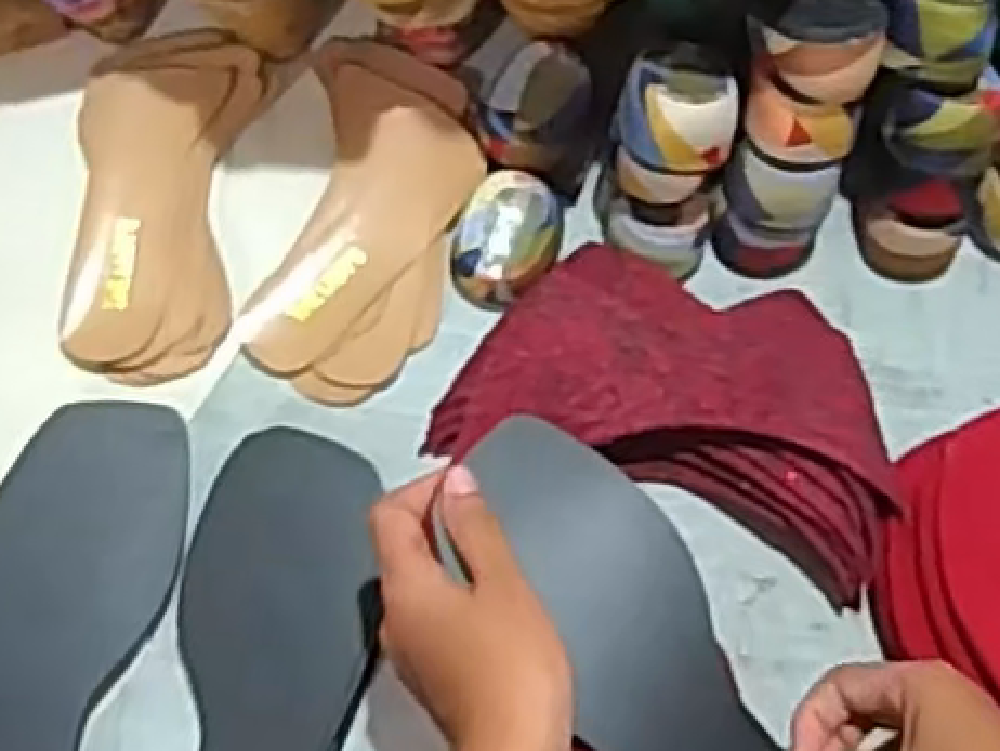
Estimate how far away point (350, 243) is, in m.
0.685
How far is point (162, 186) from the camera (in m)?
0.673
